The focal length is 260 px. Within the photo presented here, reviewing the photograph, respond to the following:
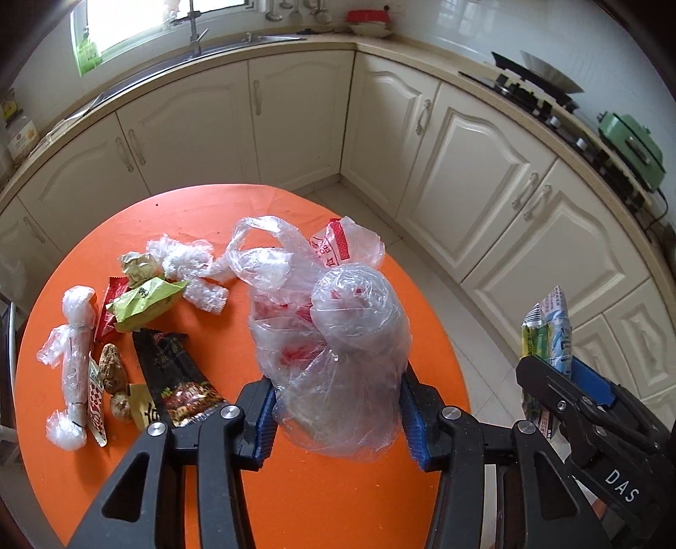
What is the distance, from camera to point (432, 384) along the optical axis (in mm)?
191

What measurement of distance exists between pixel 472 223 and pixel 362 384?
2.767ft

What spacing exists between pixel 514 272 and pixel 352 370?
0.840 meters

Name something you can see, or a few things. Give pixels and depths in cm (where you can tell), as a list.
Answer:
- dark wrapper (177, 376): 16.1 cm
- round orange table (219, 215): 25.4 cm
- clear plastic bag (338, 338)
- stove (536, 93)
- carton (547, 329): 10.3 cm
- green wrapper (143, 302): 16.3 cm

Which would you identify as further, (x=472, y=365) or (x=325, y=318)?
(x=472, y=365)

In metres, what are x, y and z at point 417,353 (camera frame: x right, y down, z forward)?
(0.062, 0.047, 0.202)

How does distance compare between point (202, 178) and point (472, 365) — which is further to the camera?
point (472, 365)

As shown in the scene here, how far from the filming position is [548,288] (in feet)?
2.011

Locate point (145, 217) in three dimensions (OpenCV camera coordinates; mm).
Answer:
(-241, -98, 249)

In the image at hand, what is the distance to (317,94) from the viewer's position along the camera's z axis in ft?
2.509

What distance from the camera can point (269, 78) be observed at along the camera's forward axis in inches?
23.95

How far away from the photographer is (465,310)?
1.010 metres

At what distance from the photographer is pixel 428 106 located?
2.046 ft

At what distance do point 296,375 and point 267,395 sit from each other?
1.3cm

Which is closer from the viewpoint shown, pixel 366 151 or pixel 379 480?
pixel 379 480

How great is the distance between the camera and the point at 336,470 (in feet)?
0.512

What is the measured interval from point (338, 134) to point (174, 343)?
1120mm

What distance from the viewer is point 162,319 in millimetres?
195
